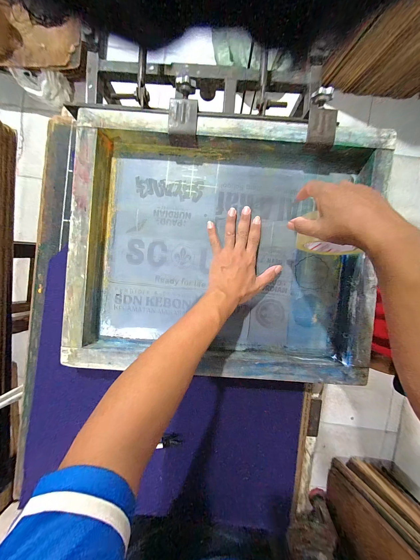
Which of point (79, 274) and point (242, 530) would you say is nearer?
point (79, 274)

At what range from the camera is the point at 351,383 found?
14.97 inches

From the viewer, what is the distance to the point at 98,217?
384mm

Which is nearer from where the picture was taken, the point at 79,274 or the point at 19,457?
the point at 79,274

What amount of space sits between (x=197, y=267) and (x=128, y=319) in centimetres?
17.5

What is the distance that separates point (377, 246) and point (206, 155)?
13.21 inches

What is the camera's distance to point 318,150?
1.213 ft

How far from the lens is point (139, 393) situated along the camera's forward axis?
208mm

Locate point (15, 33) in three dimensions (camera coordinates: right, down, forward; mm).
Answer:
(-984, -1247, 1001)

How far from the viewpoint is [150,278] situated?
400 mm

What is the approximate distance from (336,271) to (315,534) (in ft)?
5.398

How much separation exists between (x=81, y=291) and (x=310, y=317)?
0.452 m

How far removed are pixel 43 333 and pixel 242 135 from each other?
1.822 ft

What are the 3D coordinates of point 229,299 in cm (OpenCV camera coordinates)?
(3.3, 3.3, 33.3)

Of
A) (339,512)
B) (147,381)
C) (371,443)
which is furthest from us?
(371,443)

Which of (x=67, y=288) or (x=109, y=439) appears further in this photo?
(x=67, y=288)

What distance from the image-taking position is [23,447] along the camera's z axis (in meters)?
0.414

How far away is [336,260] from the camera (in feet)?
1.323

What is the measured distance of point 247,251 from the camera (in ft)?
1.245

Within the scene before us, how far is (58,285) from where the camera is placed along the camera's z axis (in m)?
0.417

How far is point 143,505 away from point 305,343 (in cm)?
46.1

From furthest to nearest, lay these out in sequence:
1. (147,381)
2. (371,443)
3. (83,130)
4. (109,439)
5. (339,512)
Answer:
(371,443), (339,512), (83,130), (147,381), (109,439)

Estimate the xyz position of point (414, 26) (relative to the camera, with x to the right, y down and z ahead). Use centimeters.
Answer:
(84.4, -104.3, 81.4)
